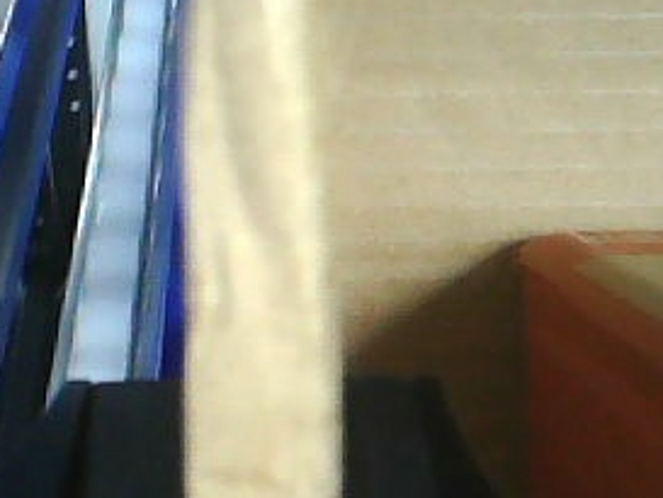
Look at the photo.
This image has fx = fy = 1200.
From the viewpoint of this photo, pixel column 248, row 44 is 0.070 m away.
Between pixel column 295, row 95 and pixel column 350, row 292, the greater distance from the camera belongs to pixel column 350, row 292.
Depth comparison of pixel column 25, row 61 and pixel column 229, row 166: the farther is pixel column 25, row 61.
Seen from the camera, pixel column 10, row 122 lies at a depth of 0.566 m.
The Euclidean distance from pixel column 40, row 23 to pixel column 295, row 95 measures 0.583 m.
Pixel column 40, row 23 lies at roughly 0.623 m from the camera.
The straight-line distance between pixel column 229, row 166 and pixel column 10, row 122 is 0.518 m.
